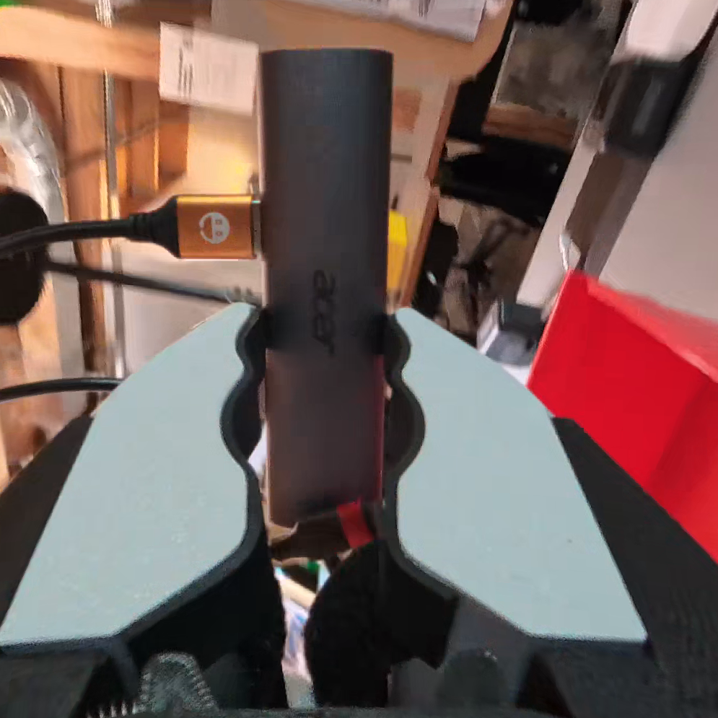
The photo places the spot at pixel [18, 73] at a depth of 11.8 feet.
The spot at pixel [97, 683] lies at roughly 0.2 feet from the camera.
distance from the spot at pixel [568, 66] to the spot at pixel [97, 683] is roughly 11.2 feet
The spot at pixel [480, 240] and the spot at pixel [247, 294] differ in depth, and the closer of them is the spot at pixel [247, 294].
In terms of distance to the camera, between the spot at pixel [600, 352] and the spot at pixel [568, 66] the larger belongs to the spot at pixel [568, 66].
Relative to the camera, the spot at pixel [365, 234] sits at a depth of 0.4 feet.
